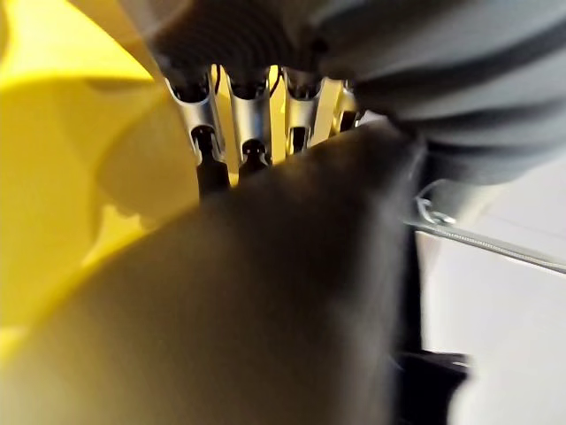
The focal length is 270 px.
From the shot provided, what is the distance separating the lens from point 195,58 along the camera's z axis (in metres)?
0.06

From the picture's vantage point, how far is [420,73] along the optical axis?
0.06 meters

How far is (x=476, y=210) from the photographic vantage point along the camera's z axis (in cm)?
11.2

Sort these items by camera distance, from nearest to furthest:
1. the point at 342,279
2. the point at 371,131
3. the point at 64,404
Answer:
the point at 64,404
the point at 342,279
the point at 371,131

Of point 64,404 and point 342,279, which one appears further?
point 342,279

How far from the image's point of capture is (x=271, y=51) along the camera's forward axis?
2.12 inches

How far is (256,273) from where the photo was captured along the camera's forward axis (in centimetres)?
6.3

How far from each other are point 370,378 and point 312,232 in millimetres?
35

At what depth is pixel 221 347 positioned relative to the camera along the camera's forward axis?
51 millimetres

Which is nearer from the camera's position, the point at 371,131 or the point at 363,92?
the point at 363,92

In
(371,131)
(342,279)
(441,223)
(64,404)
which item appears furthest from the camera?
(441,223)

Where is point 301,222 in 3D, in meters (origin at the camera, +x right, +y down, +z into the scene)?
(0.002, 0.001, 0.071)

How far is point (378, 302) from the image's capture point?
67 mm

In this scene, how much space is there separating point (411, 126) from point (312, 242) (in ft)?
0.14

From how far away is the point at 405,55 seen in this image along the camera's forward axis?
0.05m

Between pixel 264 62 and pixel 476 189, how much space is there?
0.277 feet

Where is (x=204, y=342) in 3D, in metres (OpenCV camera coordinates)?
(-0.017, 0.024, 0.051)

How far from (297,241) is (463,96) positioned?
0.162 feet

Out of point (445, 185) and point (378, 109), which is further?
point (445, 185)

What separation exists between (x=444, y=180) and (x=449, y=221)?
0.127 ft

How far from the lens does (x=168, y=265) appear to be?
62mm

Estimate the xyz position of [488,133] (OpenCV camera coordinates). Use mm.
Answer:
(50, -22, 69)
